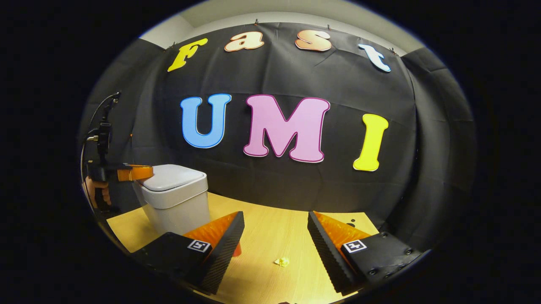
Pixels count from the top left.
Query: How far does the spot at pixel [367, 212] lie from the point of view of this shot? Measure in cm. Roughly is fine.
Result: 60 centimeters
Query: How far does the spot at pixel [366, 109] lie from the point of view of this shot? Measure in cm. Roughly is fine.
Result: 46 centimeters
Query: How far does the light wooden table seen at [270, 236] lie from the point of view of this shot? Measure in cm. Roughly is fine.
Result: 46 centimeters
Query: How far does the white desktop bin seen at [175, 198] lie from the point of view of this shot? Measure in cm. Roughly is fine.
Result: 24 centimeters
Query: How far does the spot at pixel [219, 125] lie from the point of view of this shot? Measure in cm. Roughly is fine.
Result: 58 centimeters
